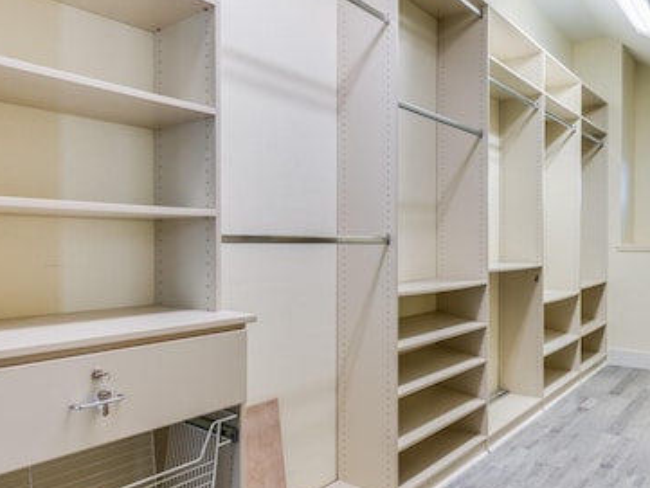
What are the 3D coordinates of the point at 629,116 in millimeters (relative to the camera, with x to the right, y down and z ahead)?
(2985, -1249, 5218)

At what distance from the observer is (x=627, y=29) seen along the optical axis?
4.35 meters

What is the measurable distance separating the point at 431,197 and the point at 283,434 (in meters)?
1.49

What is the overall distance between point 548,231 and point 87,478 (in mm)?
3743

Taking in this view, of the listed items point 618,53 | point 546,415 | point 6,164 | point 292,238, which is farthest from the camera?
point 618,53

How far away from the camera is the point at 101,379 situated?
1.22 metres

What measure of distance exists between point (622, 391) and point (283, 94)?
3482 millimetres

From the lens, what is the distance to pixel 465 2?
105 inches

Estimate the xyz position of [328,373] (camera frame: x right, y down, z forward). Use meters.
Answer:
(0.02, 0.55, 2.35)

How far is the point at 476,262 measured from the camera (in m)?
2.81

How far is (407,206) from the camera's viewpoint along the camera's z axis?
2841mm

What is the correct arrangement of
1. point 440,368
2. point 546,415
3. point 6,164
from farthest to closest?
1. point 546,415
2. point 440,368
3. point 6,164

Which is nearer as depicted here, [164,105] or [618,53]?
[164,105]

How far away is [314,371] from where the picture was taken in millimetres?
2286

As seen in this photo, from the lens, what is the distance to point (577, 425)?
3.31 m

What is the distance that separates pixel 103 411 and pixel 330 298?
1240 mm

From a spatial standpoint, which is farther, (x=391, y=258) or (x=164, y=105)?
(x=391, y=258)

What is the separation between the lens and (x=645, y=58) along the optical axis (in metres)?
5.12

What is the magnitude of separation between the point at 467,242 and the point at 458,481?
118 cm

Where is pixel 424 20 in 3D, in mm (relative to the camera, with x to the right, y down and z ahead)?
(537, -1192, 2934)

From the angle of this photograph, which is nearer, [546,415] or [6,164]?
[6,164]

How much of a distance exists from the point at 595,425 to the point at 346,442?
73.1 inches

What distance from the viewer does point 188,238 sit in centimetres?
164
